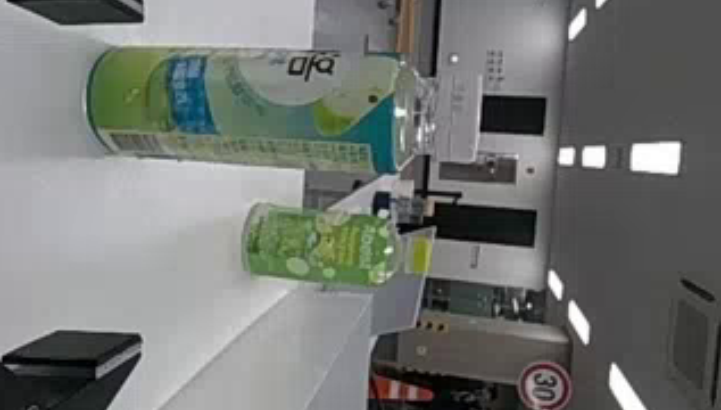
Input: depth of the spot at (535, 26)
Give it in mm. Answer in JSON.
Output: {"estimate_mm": 8541}
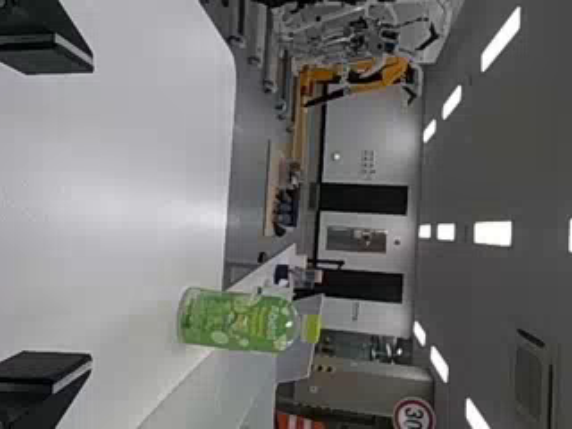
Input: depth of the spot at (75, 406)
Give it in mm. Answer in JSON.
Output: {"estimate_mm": 274}
